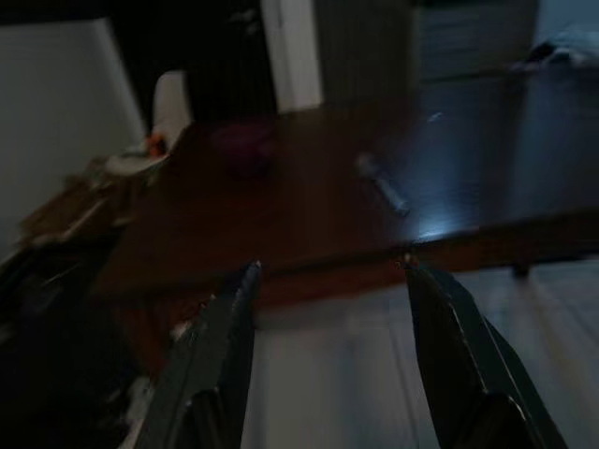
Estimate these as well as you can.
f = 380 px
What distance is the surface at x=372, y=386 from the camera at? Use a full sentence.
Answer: The z-distance from the camera to the surface at x=372, y=386 is 91 centimeters.
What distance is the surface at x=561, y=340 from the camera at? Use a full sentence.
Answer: The z-distance from the camera to the surface at x=561, y=340 is 97 centimeters.
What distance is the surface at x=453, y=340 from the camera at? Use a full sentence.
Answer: The z-distance from the camera to the surface at x=453, y=340 is 8 centimeters.
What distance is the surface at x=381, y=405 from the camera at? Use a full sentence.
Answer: The z-distance from the camera to the surface at x=381, y=405 is 87 centimeters.
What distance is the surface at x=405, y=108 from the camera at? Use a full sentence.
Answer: The z-distance from the camera to the surface at x=405, y=108 is 83 centimeters.
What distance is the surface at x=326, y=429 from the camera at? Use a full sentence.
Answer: The z-distance from the camera to the surface at x=326, y=429 is 83 centimeters.
